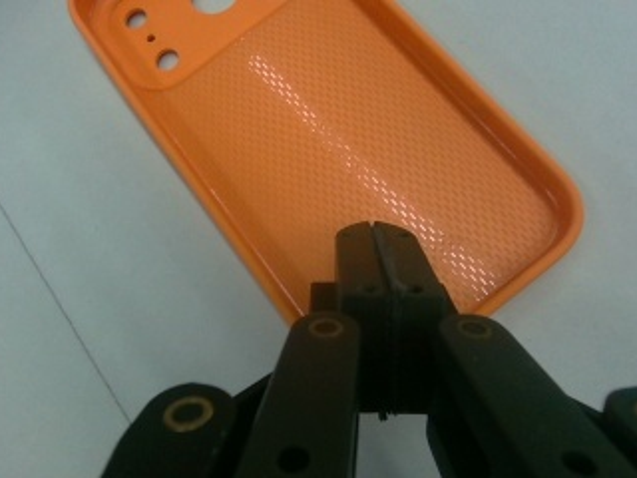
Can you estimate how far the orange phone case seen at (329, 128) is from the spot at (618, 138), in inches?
3.0

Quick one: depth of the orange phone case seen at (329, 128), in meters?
0.124

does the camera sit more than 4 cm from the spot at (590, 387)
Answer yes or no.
yes

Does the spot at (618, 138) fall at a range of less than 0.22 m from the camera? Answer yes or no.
yes

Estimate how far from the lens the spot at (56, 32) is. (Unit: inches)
5.8

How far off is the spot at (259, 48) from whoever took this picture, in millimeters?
133

